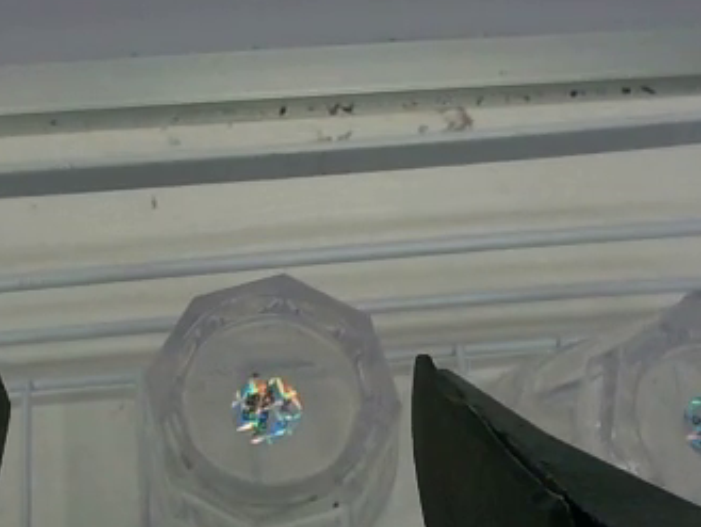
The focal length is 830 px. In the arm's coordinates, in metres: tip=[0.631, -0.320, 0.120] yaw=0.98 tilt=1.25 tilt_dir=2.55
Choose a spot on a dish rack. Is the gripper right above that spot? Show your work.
Dish rack: at (73, 370)
Going straight down, the gripper lands at: (200, 438)
Gap right in the picture ≈ -0.041 m
Gap up in the picture ≈ 0.043 m
Picture right, in the arm's axes = (cos(yaw), sin(yaw)) = (cos(0.98), sin(0.98)) = (0.557, 0.830)
Picture up, in the arm's axes = (-sin(yaw), cos(yaw)) = (-0.830, 0.557)
Move = gap right × picture right + gap up × picture up = -0.041 × (0.557, 0.830) + 0.043 × (-0.830, 0.557) = (-0.059, -0.010) m
Target = tip + move = (0.631, -0.320) + (-0.059, -0.010) = (0.572, -0.330) m
Length of the move = √((-0.059)² + (-0.010)²) = 0.060 m
Lined up (within 0.02 m)? 0.060 ≥ 0.02, so no
